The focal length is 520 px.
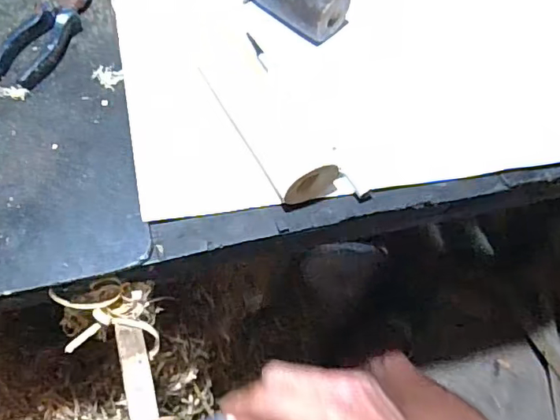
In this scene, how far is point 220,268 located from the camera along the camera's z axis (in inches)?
30.96

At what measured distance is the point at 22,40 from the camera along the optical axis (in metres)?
0.475

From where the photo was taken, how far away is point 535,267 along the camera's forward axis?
3.268 ft

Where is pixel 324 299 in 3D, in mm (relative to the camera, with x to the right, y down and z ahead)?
(72, 171, 1038)

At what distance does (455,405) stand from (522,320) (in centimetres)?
39.7

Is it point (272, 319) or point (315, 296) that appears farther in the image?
point (315, 296)

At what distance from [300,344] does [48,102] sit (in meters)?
0.658

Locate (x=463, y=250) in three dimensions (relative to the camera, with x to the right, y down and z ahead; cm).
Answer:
(32.6, 7.5, 106.6)

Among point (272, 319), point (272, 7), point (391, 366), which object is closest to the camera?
point (272, 7)

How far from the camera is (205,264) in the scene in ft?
2.470

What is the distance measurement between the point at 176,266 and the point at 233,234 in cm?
32.1

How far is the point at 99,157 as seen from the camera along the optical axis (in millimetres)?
438

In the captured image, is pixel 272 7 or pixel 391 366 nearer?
pixel 272 7

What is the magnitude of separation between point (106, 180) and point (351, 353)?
718 millimetres

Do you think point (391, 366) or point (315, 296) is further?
point (315, 296)

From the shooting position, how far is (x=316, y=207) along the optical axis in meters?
0.449

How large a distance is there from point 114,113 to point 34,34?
127 millimetres

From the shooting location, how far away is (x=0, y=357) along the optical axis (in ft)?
2.213

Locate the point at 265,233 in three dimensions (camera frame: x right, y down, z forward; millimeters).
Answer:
(-16, 19, 424)

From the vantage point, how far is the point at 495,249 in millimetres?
1033

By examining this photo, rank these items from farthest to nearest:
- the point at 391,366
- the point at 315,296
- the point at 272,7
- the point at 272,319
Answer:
the point at 315,296 → the point at 272,319 → the point at 391,366 → the point at 272,7

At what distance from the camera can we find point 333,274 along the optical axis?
1.043 meters

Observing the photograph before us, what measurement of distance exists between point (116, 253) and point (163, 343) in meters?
0.284
